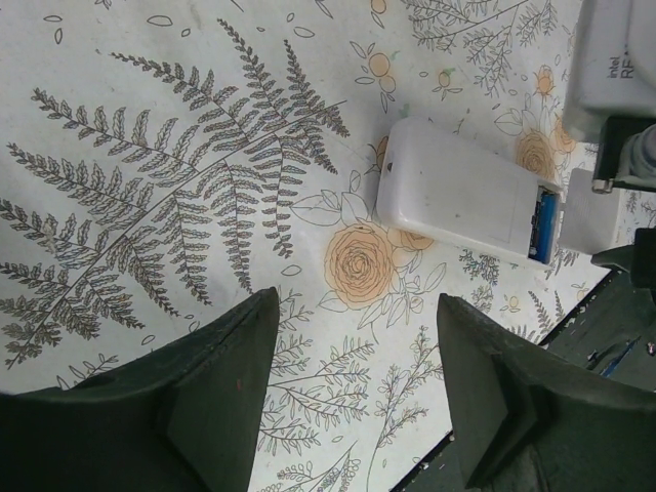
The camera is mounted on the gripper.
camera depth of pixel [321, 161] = 203 millimeters
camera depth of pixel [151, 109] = 170 millimeters
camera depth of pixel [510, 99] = 263 millimeters
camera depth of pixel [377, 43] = 216 millimeters
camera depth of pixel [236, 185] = 185 millimeters
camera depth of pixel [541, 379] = 73 millimeters
